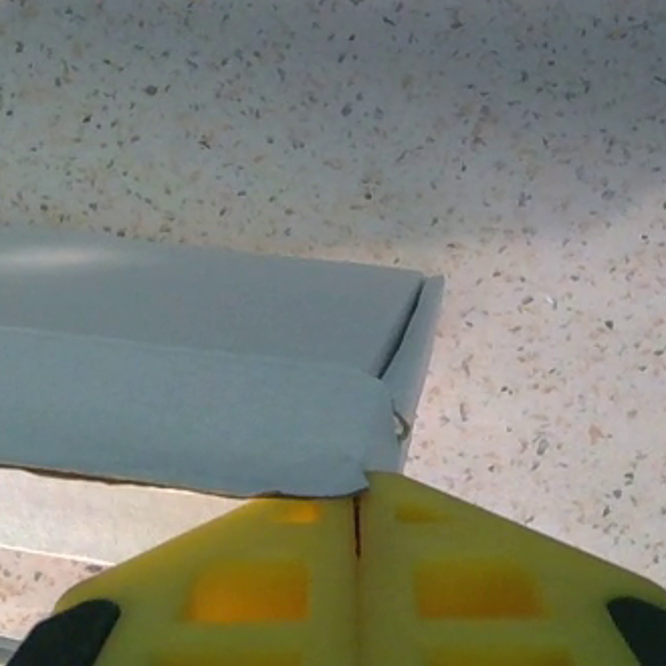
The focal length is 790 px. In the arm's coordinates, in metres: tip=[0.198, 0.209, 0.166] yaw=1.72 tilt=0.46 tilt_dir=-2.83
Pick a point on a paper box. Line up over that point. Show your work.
Paper box: at (73, 394)
Spot straight below the gripper: (396, 330)
Gap right in the image ≈ -0.039 m
Gap up in the image ≈ 0.012 m, ignoring height (the point only appears below the landing spot because of the viewpoint)
Image right, in the arm's axes = (cos(yaw), sin(yaw)) = (cos(1.72), sin(1.72)) = (-0.149, 0.989)
Image up, in the arm's axes = (-sin(yaw), cos(yaw)) = (-0.989, -0.149)
Move = gap right × image right + gap up × image up = -0.039 × (-0.149, 0.989) + 0.012 × (-0.989, -0.149) = (-0.006, -0.040) m
Target = tip + move = (0.198, 0.209) + (-0.006, -0.040) = (0.192, 0.169) m
Length of the move = √((-0.006)² + (-0.040)²) = 0.040 m
Lined up to begin with (within 0.02 m)? 0.040 ≥ 0.02, so no
